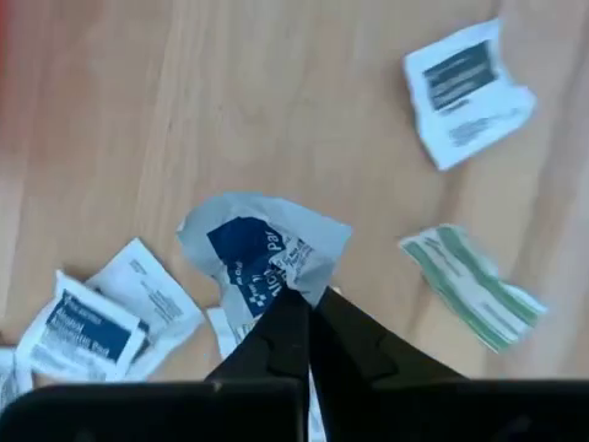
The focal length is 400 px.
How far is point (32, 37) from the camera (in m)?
0.161
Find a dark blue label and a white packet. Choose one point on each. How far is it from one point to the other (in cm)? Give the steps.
Dark blue label: at (244, 240), depth ≈ 10.7 cm
White packet: at (474, 106), depth ≈ 18.1 cm
Difference across the image ≈ 11.7 cm
Depth difference = 18.1 - 10.7 = 7.4 cm
Straight-line distance = sqrt(difference across the image^2 + depth difference^2) = sqrt(11.7^2 + 7.4^2) = 13.8 cm
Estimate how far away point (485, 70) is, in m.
0.180
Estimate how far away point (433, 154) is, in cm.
18.3
